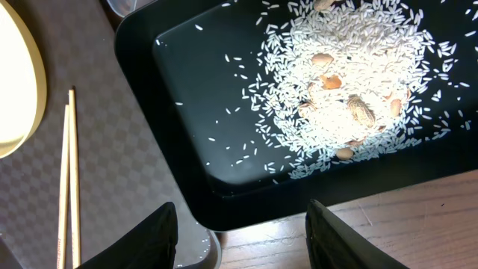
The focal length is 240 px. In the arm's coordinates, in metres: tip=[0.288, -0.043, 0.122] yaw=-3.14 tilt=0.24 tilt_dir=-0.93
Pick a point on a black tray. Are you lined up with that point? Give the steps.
Black tray: at (178, 72)
Going straight down, the gripper lands at: (258, 137)
Error right in the image: about -0.074 m
Error up in the image: about 0.058 m
Image right, in the arm's axes = (cos(yaw), sin(yaw)) = (cos(-3.14), sin(-3.14)) = (-1.000, -0.002)
Image up, in the arm's axes = (-sin(yaw), cos(yaw)) = (0.002, -1.000)
Move = error right * image right + error up * image up = -0.074 * (-1.000, -0.002) + 0.058 * (0.002, -1.000) = (0.074, -0.058) m
Goal = tip + move = (0.288, -0.043) + (0.074, -0.058) = (0.362, -0.101) m
Length of the move = sqrt(0.074^2 + (-0.058)^2) = 0.094 m
Lined up (within 0.02 m)? 0.094 >= 0.02, so no
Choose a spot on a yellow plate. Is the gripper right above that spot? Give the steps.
Yellow plate: at (22, 69)
Going straight down, the gripper lands at: (258, 137)
Error right in the image: about -0.238 m
Error up in the image: about 0.060 m
Image right, in the arm's axes = (cos(yaw), sin(yaw)) = (cos(-3.14), sin(-3.14)) = (-1.000, -0.002)
Image up, in the arm's axes = (-sin(yaw), cos(yaw)) = (0.002, -1.000)
Move = error right * image right + error up * image up = -0.238 * (-1.000, -0.002) + 0.060 * (0.002, -1.000) = (0.238, -0.060) m
Goal = tip + move = (0.288, -0.043) + (0.238, -0.060) = (0.526, -0.103) m
Length of the move = sqrt(0.238^2 + (-0.060)^2) = 0.245 m
Lined up (within 0.02 m)? 0.245 >= 0.02, so no
